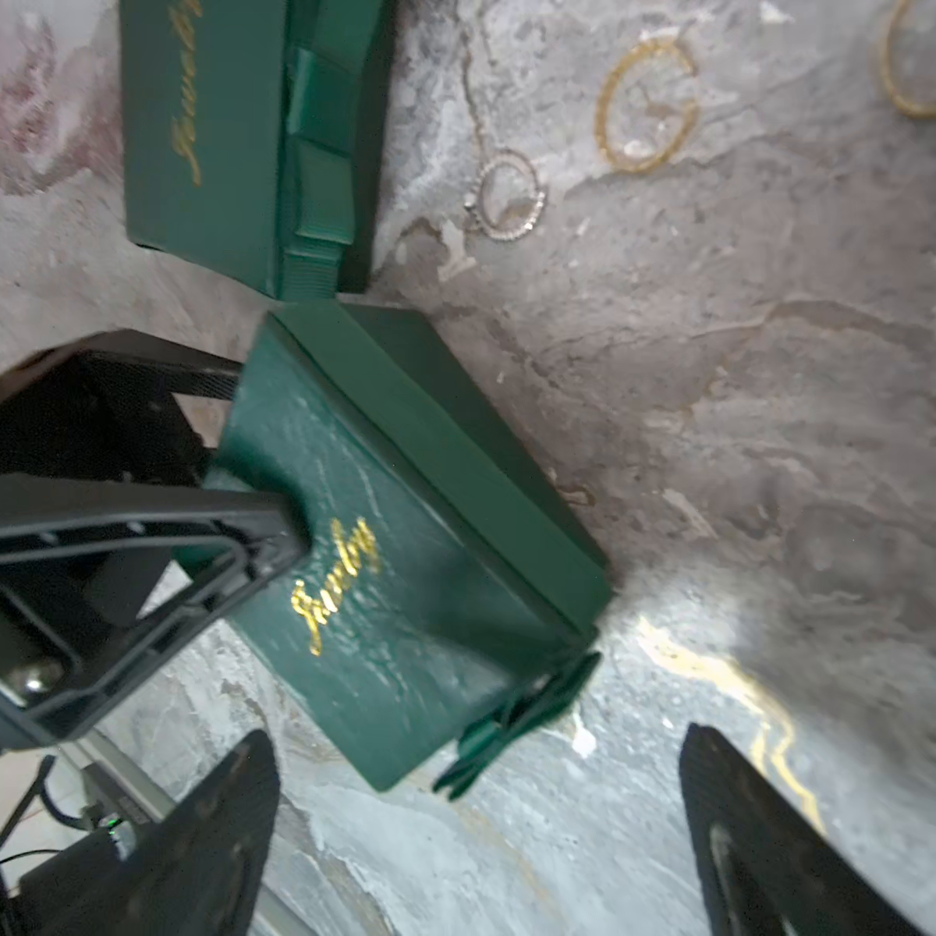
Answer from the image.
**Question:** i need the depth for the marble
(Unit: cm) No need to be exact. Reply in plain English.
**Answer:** The distance from the camera to the marble is 9 cm.

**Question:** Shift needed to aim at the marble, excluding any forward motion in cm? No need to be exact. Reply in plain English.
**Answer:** Lining the jaws up with the marble requires a translation of 6 cm to the right and 6 cm up.

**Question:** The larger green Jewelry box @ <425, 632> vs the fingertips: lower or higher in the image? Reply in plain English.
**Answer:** In the image, the larger green Jewelry box @ <425, 632> appears higher than the fingertips.

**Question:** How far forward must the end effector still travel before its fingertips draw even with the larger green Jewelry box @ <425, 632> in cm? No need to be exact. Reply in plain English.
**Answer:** Moving straight along its axis, the tool tip reaches the level of the larger green Jewelry box @ <425, 632> after 2 cm.

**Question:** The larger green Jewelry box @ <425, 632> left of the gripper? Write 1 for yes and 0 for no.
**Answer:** 1

